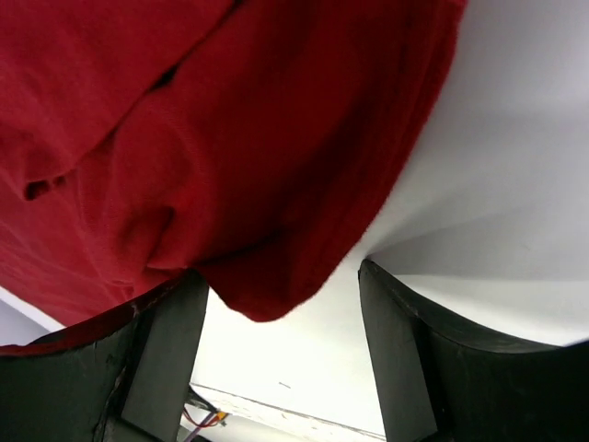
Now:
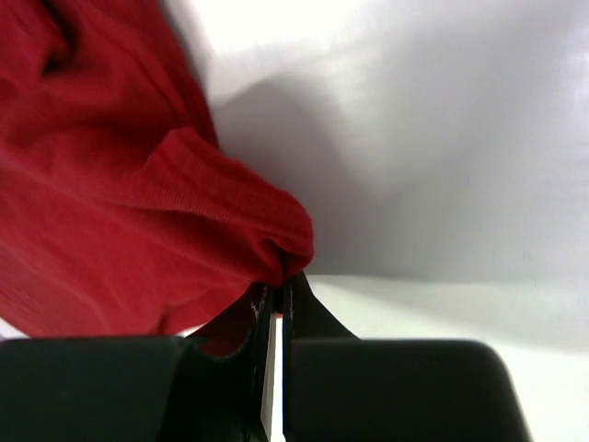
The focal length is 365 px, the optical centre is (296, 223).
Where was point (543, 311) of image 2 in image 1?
out of view
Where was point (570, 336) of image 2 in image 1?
out of view
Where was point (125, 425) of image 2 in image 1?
on the gripper
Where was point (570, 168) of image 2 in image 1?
out of view
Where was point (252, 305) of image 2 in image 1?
on the gripper
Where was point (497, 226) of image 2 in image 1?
out of view
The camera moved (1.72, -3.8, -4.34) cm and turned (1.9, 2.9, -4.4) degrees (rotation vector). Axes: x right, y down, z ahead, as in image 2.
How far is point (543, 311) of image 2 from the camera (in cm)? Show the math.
Match in image 1: out of view, so can't triangulate
Estimated depth ≈ 11.9 cm
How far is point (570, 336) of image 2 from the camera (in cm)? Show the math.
Match in image 1: out of view, so can't triangulate
Estimated depth ≈ 12.2 cm
